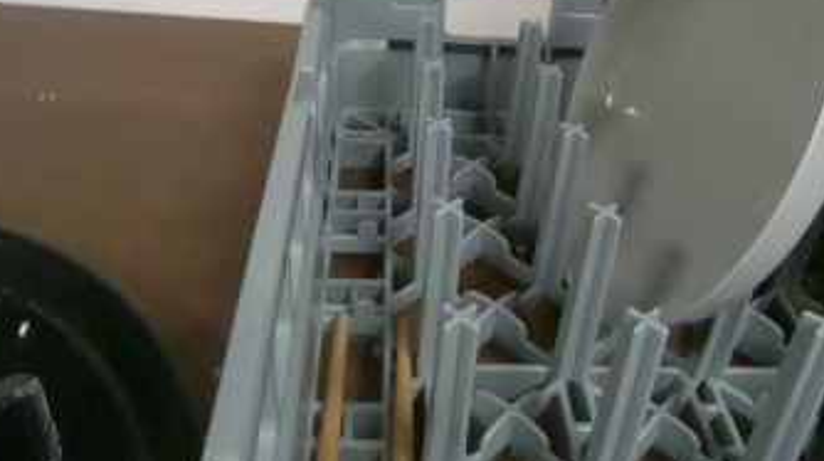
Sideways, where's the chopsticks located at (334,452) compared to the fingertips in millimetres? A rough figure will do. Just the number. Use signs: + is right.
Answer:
-33
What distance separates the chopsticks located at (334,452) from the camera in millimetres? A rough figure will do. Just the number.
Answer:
270
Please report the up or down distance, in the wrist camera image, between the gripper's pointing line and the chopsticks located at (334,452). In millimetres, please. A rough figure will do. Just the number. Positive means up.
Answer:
-141
